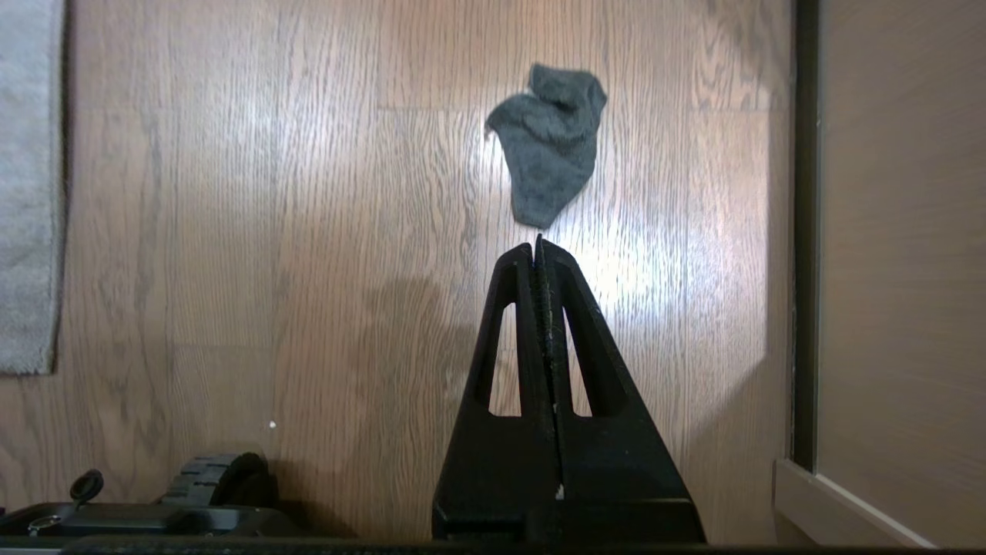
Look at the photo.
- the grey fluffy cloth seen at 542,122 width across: 4.6 inches
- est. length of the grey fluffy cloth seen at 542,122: 7.0 inches
